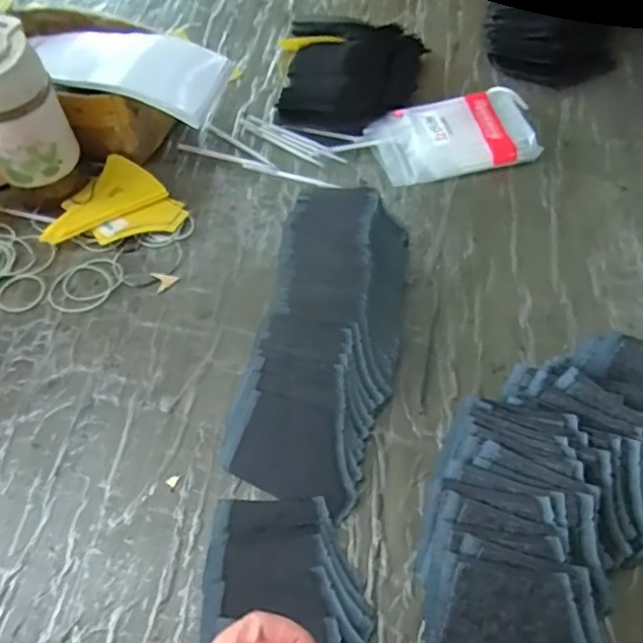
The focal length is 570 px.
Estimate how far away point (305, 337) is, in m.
0.452
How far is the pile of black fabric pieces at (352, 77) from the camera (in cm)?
68.1
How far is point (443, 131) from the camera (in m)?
0.609
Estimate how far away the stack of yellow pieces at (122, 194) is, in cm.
56.5
